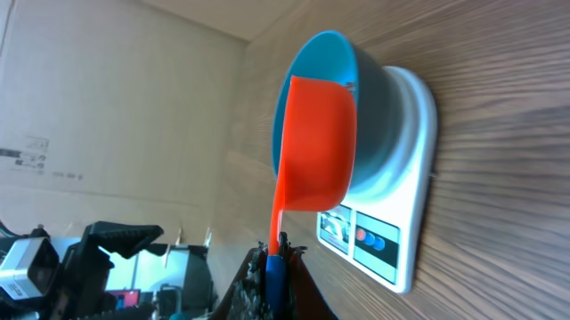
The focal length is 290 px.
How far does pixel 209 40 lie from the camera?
0.938m

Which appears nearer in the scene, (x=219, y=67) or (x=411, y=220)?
(x=411, y=220)

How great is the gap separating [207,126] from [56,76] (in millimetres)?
441

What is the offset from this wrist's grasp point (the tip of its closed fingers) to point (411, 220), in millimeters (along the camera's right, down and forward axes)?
(115, 20, 161)

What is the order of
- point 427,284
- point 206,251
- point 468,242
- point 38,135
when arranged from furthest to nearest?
point 206,251
point 38,135
point 427,284
point 468,242

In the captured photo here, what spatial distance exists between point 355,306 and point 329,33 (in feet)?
0.964

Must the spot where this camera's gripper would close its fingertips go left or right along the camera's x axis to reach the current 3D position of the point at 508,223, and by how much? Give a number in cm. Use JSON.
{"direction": "right", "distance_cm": 16.2}

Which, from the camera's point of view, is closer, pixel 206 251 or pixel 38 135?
pixel 38 135

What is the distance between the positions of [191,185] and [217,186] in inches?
3.70

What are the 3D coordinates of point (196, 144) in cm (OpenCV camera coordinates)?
(-30.0, -5.0, 100.4)

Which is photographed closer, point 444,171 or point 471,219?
point 471,219

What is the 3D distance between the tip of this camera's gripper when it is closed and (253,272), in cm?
2.5

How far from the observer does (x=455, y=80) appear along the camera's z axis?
25.9 centimetres

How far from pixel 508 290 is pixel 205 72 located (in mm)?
946

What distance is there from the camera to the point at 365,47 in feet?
1.273

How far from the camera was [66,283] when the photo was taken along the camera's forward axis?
0.987 feet

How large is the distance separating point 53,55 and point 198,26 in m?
0.405

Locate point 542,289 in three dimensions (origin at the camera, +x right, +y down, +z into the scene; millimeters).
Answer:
(165, 83, 182)

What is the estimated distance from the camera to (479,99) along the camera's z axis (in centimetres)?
23.6

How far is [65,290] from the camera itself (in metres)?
0.298

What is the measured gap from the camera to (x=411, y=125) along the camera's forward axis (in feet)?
0.836

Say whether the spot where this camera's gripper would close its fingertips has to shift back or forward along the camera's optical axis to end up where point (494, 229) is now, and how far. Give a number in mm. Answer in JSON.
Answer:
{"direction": "forward", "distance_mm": 116}

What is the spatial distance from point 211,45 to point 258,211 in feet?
1.960

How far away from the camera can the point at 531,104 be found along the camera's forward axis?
203mm

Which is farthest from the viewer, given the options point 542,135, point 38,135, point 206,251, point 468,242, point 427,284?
point 206,251

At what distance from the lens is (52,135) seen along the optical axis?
823 millimetres

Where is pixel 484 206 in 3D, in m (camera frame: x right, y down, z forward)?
(0.155, 0.037, 0.220)
